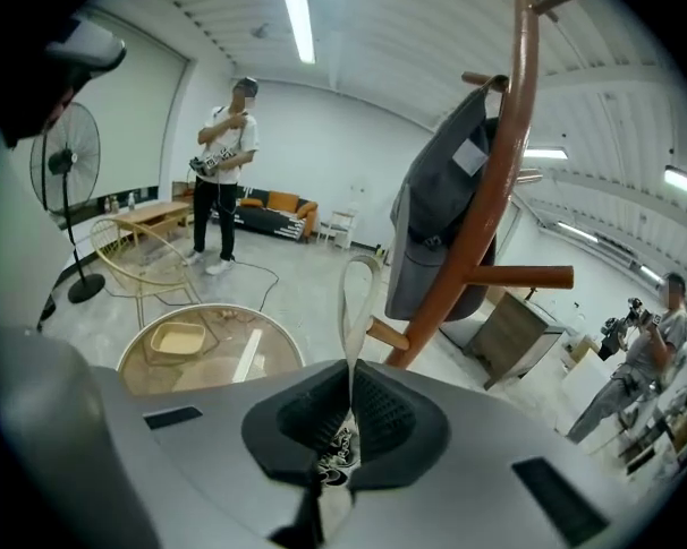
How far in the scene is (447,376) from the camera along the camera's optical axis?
4.036 ft

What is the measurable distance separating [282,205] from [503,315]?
4.138 m

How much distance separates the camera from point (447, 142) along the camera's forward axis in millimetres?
132

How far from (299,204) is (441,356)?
3789 mm

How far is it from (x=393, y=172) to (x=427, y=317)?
4290 mm

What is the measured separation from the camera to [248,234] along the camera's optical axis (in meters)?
3.021

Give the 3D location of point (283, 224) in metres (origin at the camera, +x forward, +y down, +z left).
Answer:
(3.173, -0.959, 1.146)

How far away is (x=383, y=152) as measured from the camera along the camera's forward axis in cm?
336.5

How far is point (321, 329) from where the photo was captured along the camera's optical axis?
1377 millimetres

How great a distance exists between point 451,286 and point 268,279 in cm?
197.0

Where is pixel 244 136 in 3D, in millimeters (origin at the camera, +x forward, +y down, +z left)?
(1109, -1150, 833)

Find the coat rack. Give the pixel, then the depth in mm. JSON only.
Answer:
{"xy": [501, 199], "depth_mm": 119}

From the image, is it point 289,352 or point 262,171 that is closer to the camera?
point 289,352

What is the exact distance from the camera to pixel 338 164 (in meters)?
3.459

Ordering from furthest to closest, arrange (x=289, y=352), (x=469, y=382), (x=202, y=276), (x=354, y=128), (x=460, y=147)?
(x=354, y=128) → (x=202, y=276) → (x=469, y=382) → (x=289, y=352) → (x=460, y=147)

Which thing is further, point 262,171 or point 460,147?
point 262,171

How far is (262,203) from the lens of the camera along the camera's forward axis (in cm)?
345.0

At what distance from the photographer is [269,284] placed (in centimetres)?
177.7
